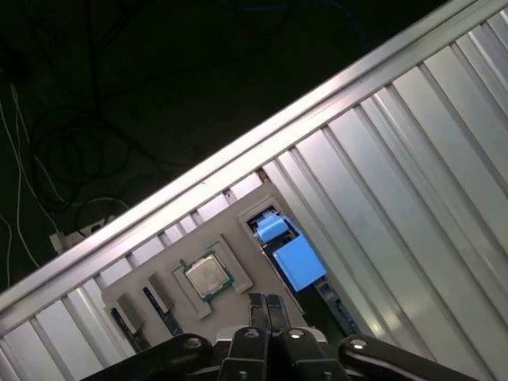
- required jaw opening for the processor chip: 3cm
